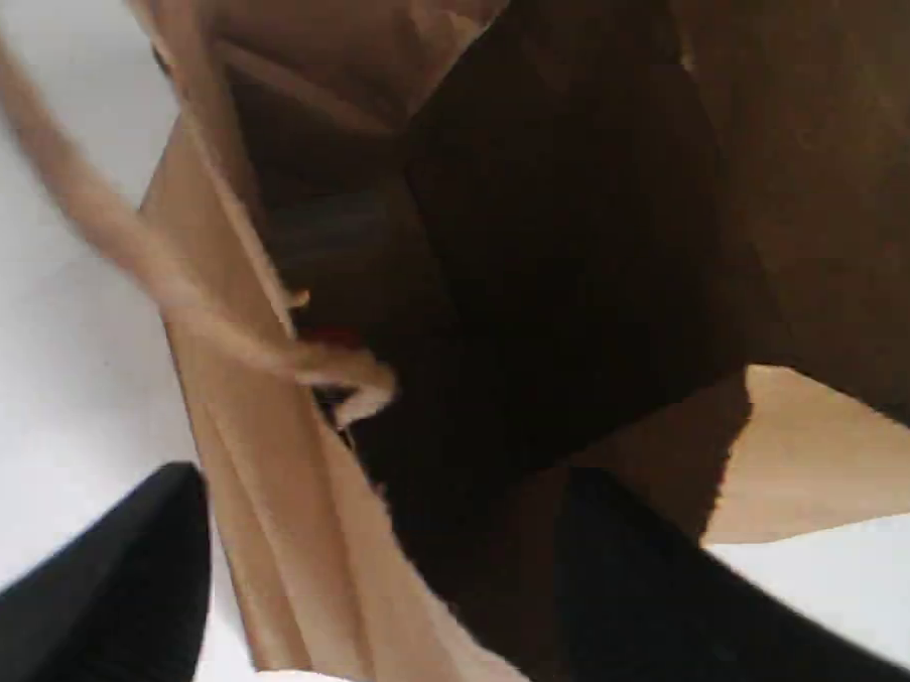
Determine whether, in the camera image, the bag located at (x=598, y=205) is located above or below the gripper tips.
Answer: above
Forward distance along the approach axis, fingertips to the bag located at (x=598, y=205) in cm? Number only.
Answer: 22.5
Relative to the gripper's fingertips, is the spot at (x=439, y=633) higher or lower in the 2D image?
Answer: lower
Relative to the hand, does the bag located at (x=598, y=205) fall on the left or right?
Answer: right
